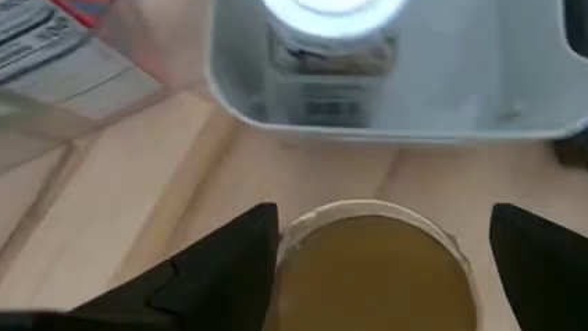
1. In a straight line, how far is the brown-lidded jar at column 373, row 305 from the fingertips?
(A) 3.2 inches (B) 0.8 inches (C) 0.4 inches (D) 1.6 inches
B
